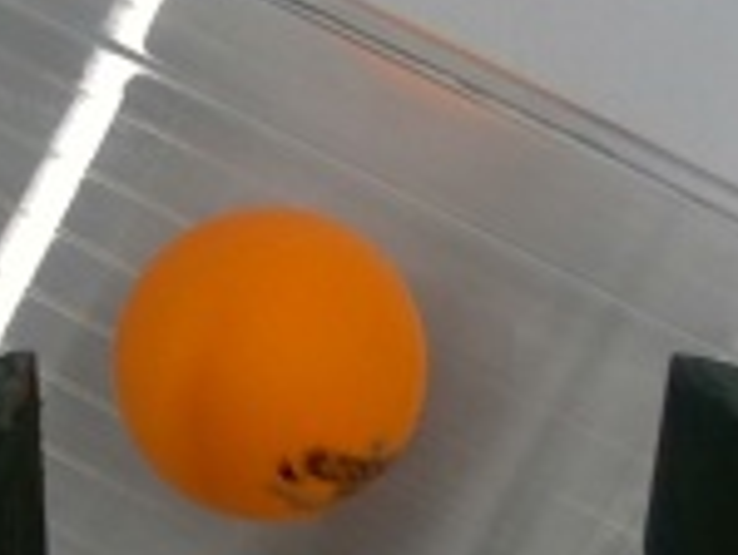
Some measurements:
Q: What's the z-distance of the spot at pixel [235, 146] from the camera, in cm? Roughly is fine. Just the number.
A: 17
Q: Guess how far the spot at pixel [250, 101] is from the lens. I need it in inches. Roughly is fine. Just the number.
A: 7
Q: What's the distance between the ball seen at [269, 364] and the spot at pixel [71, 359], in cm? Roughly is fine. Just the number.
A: 5
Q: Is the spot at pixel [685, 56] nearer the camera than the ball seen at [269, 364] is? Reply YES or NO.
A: NO
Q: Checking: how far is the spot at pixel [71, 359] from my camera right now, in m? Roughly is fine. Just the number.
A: 0.17
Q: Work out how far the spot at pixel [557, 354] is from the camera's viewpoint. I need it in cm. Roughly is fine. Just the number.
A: 16
